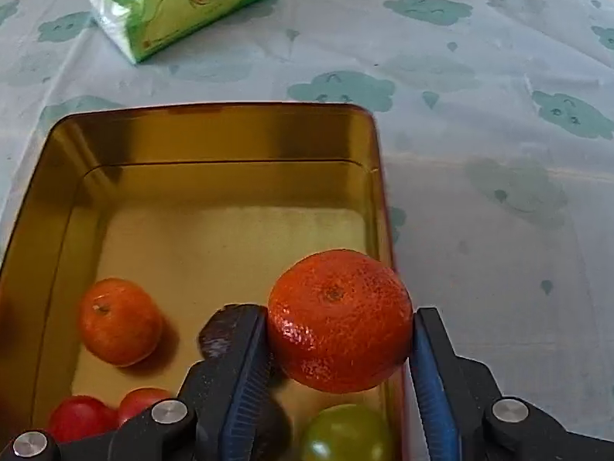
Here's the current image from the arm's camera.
The tangerine @ <337, 310> measures 34 millimetres across.
Looking at the green fruit @ <345, 443> and the tangerine @ <337, 310>, the one further back is the green fruit.
The tangerine @ <337, 310> lies at a distance from the green fruit @ <345, 443> of about 87 millimetres.
